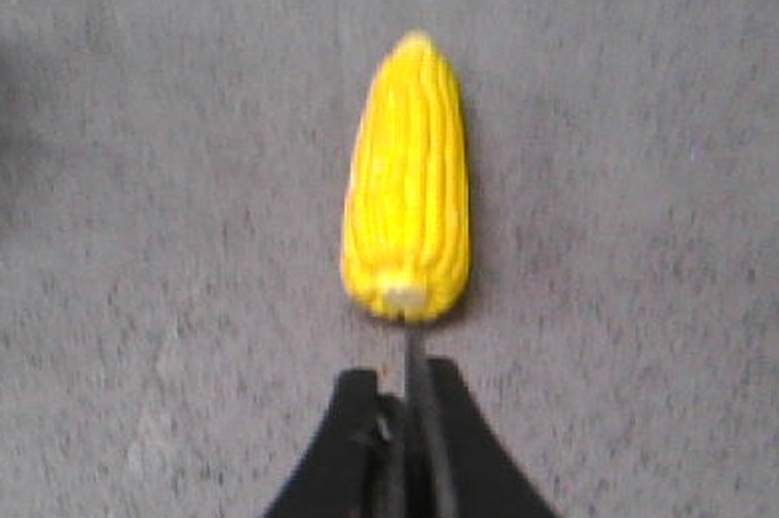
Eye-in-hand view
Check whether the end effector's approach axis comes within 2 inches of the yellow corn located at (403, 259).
Nope.
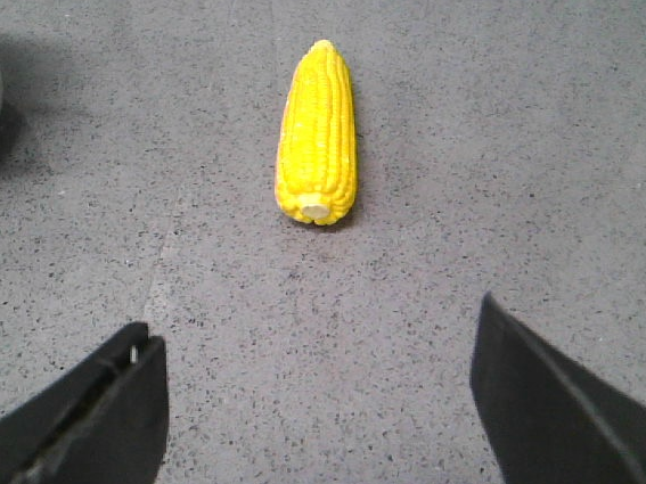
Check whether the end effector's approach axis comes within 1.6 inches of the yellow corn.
Yep.
